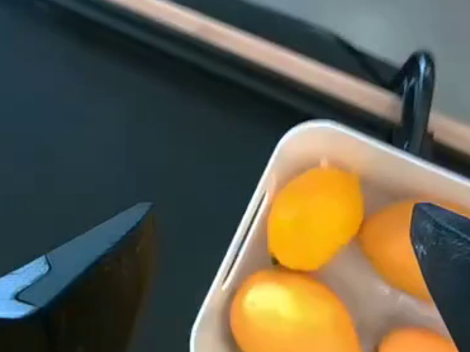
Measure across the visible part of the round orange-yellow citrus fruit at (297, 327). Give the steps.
True span ≈ 6.5 cm
Edges: (231, 327), (354, 327)
Span in the image = 354 - 231 = 123 px
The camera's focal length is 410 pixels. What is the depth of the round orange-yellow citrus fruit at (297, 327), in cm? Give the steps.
Distance = focal length * true span / span in the image = 410 * 6.5 / 123 = 21.7 cm
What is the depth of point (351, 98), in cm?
28.6
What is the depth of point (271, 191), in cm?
23.0
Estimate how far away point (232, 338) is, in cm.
23.3
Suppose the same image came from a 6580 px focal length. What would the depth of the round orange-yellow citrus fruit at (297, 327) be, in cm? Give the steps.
Distance = focal length * true span / span in the image = 6580 * 6.5 / 123 = 347.7 cm
